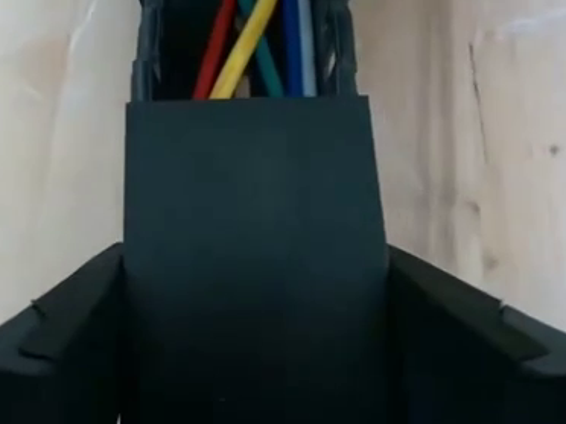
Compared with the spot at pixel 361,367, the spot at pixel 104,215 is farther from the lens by 65 mm.
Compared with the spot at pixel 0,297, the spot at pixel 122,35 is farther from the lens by 30 mm.
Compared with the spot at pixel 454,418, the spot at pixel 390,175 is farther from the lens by 87 mm.
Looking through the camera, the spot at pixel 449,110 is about 174 mm away.
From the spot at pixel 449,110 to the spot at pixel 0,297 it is 157 mm.
